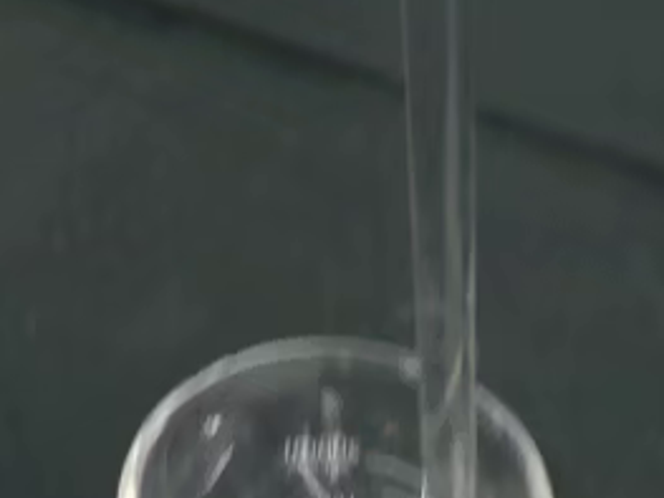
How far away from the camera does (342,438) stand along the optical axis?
0.276 meters

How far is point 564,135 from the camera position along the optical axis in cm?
46.1

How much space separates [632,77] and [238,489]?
0.822 feet

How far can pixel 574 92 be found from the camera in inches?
18.75

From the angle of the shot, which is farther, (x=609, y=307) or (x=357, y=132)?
(x=357, y=132)

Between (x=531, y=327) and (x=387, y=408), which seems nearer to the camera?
(x=387, y=408)

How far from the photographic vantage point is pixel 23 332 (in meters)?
0.395

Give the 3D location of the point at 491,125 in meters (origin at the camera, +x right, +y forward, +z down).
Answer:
(0.047, 0.464, -0.037)

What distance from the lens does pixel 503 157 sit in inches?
17.81

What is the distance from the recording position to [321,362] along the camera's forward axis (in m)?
0.265

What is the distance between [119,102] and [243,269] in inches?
3.23

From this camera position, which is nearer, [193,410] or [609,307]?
[193,410]

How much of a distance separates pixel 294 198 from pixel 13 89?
0.325 feet

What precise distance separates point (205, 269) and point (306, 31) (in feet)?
0.371

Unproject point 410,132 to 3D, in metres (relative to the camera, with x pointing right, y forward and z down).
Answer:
(0.023, 0.459, -0.034)

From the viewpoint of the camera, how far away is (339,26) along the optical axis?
0.498 metres

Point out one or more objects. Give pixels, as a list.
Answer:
- glass rod (438, 54)

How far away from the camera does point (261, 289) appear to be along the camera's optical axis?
410 millimetres
